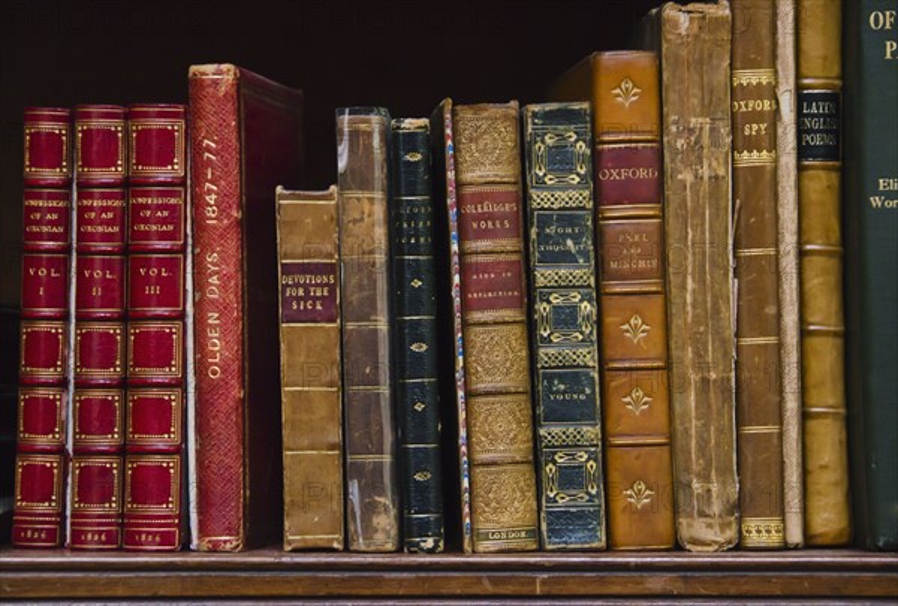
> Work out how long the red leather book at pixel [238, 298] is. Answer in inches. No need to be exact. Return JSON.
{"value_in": 7}
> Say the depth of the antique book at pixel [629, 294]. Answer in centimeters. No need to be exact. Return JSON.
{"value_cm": 75}
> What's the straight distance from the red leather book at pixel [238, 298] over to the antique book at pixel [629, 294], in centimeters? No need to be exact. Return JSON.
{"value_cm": 15}
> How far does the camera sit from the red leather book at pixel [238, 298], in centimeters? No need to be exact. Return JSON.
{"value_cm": 75}
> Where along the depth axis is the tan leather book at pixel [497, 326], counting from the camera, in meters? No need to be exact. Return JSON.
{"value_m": 0.75}
